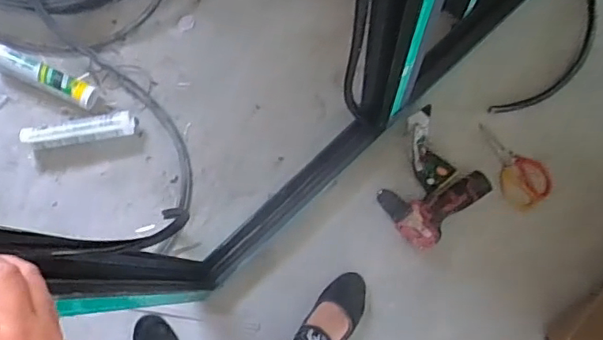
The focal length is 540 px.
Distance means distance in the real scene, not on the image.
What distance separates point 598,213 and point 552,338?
27.4 centimetres

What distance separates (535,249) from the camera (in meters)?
1.221

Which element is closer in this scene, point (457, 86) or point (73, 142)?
point (73, 142)

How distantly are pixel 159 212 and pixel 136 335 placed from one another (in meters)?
0.257

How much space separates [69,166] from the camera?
112.5 cm

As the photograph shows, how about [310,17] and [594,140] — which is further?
[594,140]

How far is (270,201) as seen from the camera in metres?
1.125

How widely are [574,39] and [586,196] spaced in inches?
13.06

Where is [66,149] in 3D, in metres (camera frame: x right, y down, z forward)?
(-0.501, -0.045, 1.125)

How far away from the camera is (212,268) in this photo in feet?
3.558

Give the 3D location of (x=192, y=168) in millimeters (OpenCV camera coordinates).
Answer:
(-236, -4, 1157)

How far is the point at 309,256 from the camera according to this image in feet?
3.852

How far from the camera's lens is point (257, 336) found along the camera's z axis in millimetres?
1155

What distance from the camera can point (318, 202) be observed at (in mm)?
1153

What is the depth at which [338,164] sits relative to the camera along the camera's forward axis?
1.137 metres

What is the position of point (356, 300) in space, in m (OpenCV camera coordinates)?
(0.112, 0.269, 1.129)

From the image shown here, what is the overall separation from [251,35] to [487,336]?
0.816 meters

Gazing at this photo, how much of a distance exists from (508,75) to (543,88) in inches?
3.26

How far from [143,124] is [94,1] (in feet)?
0.887

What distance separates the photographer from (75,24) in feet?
3.631
